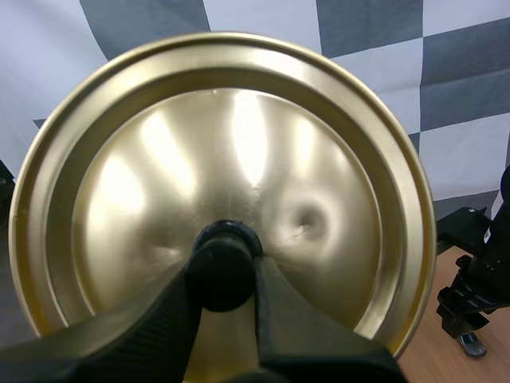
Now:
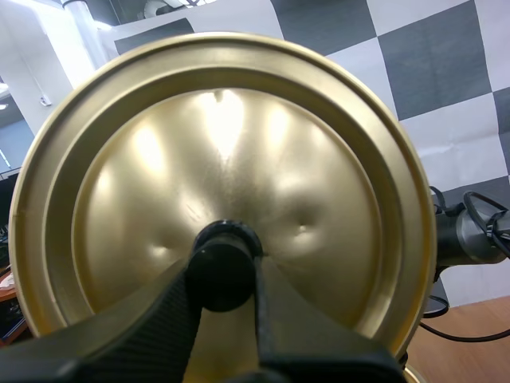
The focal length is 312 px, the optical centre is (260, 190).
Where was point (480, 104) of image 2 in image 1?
[409, 49]
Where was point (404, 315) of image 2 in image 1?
moved
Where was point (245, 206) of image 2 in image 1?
moved
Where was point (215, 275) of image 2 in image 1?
moved
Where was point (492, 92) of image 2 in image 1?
[423, 37]
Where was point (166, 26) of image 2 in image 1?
out of view
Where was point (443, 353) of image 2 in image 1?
hidden
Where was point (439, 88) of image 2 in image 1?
[371, 23]
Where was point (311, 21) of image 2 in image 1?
out of view
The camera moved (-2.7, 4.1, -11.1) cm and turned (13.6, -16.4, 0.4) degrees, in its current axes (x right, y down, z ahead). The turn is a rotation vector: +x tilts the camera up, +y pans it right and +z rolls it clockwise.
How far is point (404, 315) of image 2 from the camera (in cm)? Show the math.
In image 1: it moved, so can't triangulate
Depth: about 14.7 cm
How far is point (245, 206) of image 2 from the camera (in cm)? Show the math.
In image 1: it moved, so can't triangulate
Depth: about 15.1 cm
